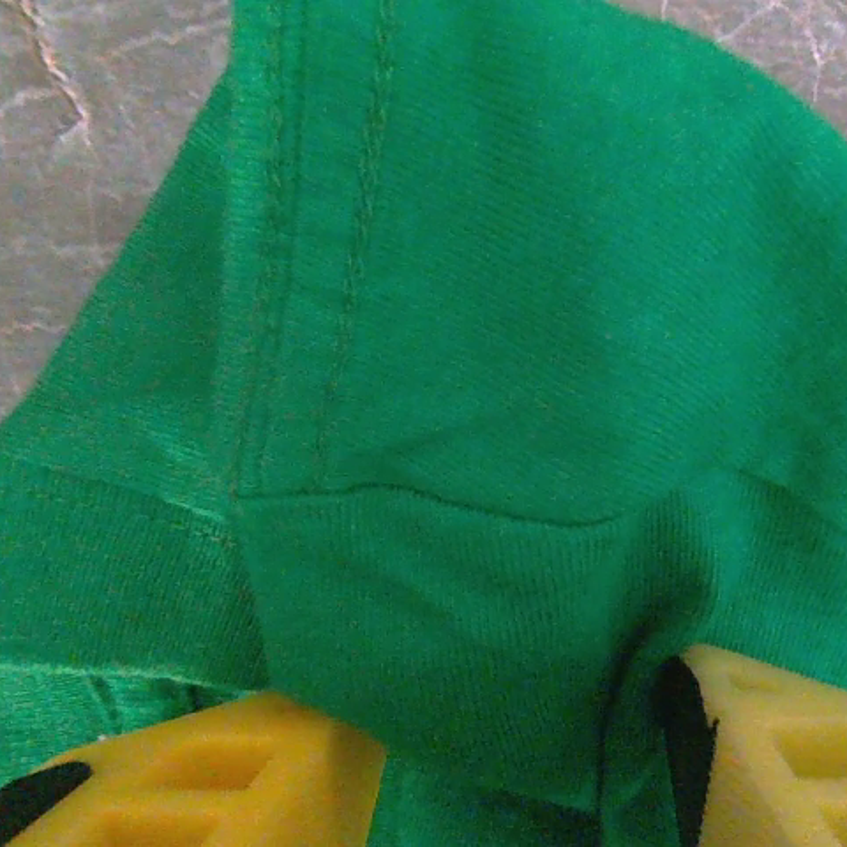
[request] How much further along its pointing direction must the tool tip go to reach the level of the green t-shirt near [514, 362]? Measure in centimeters. Digits only.
[reply] 1
[request] The green t-shirt is the target. How far do I shift sideways and vertically to align? Measure in centimeters. Digits only. Positive means right and down.
[reply] (+0, -4)
